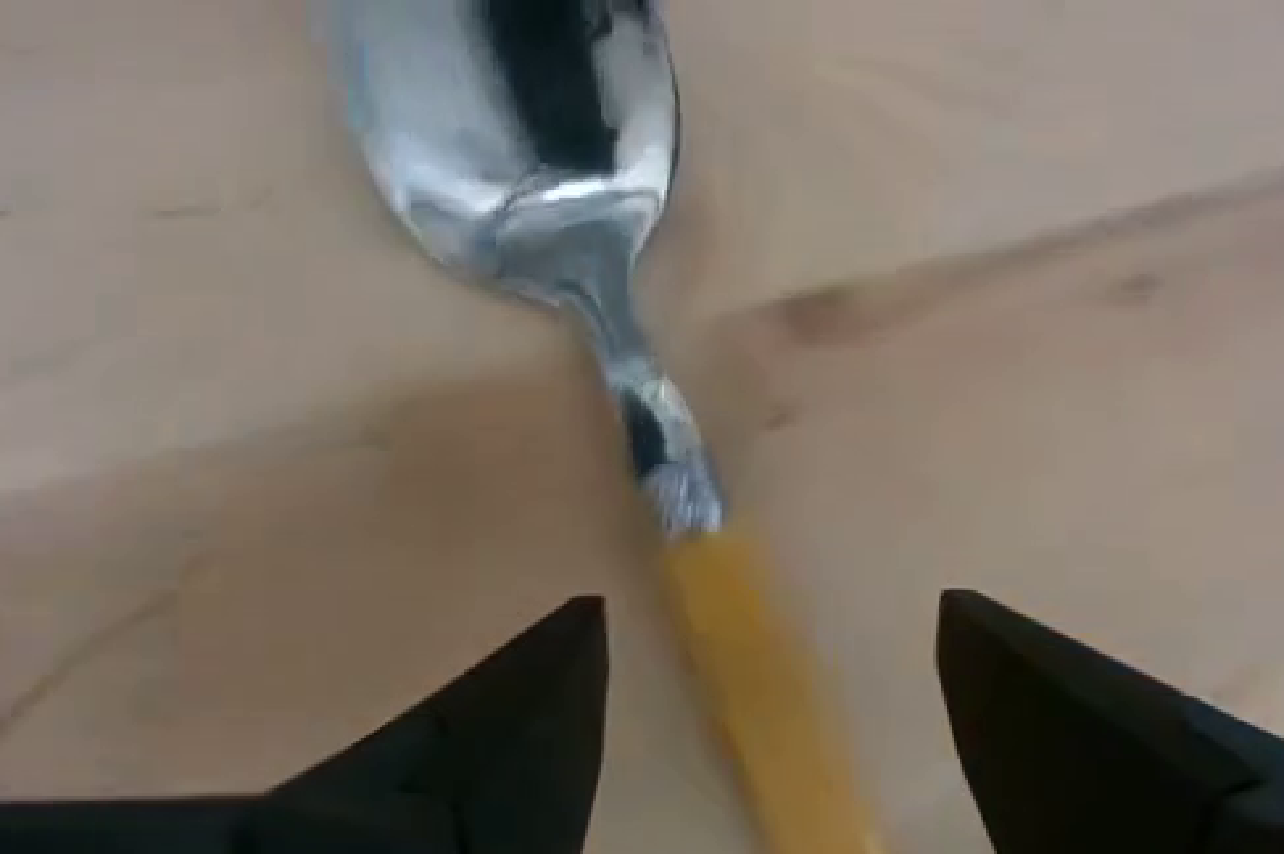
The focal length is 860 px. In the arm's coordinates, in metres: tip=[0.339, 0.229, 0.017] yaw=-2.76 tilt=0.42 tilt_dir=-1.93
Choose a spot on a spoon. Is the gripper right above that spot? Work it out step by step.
Spoon: at (607, 343)
Going straight down, the gripper lands at: (725, 606)
Offset right in the picture ≈ -0.018 m
Offset up in the picture ≈ 0.038 m
Picture right, in the arm's axes = (cos(yaw), sin(yaw)) = (cos(-2.76), sin(-2.76)) = (-0.928, -0.372)
Picture up, in the arm's axes = (-sin(yaw), cos(yaw)) = (0.372, -0.928)
Move = offset right × picture right + offset up × picture up = -0.018 × (-0.928, -0.372) + 0.038 × (0.372, -0.928) = (0.031, -0.029) m
Target = tip + move = (0.339, 0.229) + (0.031, -0.029) = (0.370, 0.200) m
Length of the move = √(0.031² + (-0.029)²) = 0.042 m
Lined up (within 0.02 m)? 0.042 ≥ 0.02, so no
